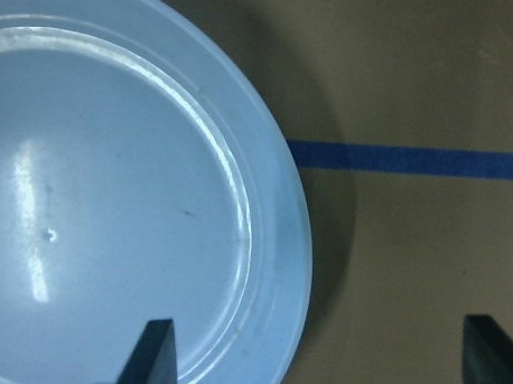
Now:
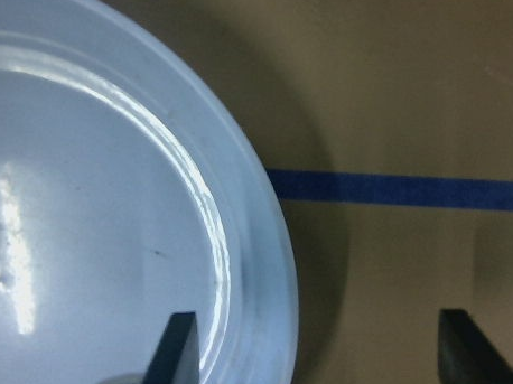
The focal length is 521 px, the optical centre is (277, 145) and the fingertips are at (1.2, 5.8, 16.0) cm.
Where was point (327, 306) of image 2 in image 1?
[336, 261]
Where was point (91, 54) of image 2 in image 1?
[131, 36]
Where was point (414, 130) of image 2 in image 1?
[415, 106]
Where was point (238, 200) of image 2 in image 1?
[260, 168]
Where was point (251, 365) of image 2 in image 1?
[268, 312]
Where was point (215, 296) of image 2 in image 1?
[237, 251]
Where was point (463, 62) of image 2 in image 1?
[459, 45]
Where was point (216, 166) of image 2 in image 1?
[242, 137]
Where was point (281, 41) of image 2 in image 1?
[299, 26]
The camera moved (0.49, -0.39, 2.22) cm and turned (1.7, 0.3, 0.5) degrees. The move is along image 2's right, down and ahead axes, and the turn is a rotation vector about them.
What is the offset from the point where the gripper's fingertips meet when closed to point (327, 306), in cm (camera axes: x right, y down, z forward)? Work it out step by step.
Match in image 1: (336, 261)
Lens distortion: small
Without the rotation = (336, 261) rotated by (-1.7, -0.3, -0.5) degrees = (335, 277)
Shift in y = 277 - 306 = -29 px
Pixels from centre = 277 - 145 = 132 px
Depth = (focal length · move down - pixels from centre · move ahead) / shift = (521 · (-0.39) - 132 · 2.22) / (-29) = (-203.19 - 293.04) / (-29) = -496.23 / (-29) = 17.1 cm
Right of the camera = (x - centre x) · depth / focal length = (327 - 277) · 17.1 / 521 = 1.6 cm
Down from the camera = (y - centre y) · depth / focal length = (306 - 145) · 17.1 / 521 = 5.3 cm
Offset = (right, down, depth) - fingertips = (1.6, 5.3, 17.1) - (1.2, 5.8, 16.0) = (0.4, -0.5, 1.1) cm
Between the fingers? maybe
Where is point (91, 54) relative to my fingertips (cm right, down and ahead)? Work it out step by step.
Match in image 1: (131, 36)
Lens distortion: small
Without the rotation = (131, 36) rotated by (-1.7, -0.3, -0.5) degrees = (128, 53)
Shift in x = 128 - 91 = 37 px
Pixels from centre = 128 - 277 = -149 px
Depth = (focal length · move right - pixels from centre · move ahead) / shift = (521 · 0.49 - (-149) · 2.22) / 37 = (255.29 - (-330.78)) / 37 = 586.07 / 37 = 15.8 cm
Right of the camera = (x - centre x) · depth / focal length = (91 - 277) · 15.8 / 521 = -5.6 cm
Down from the camera = (y - centre y) · depth / focal length = (54 - 145) · 15.8 / 521 = -2.8 cm
Offset = (right, down, depth) - fingertips = (-5.6, -2.8, 15.8) - (1.2, 5.8, 16.0) = (-6.8, -8.6, -0.2) cm
Between the fingers? no
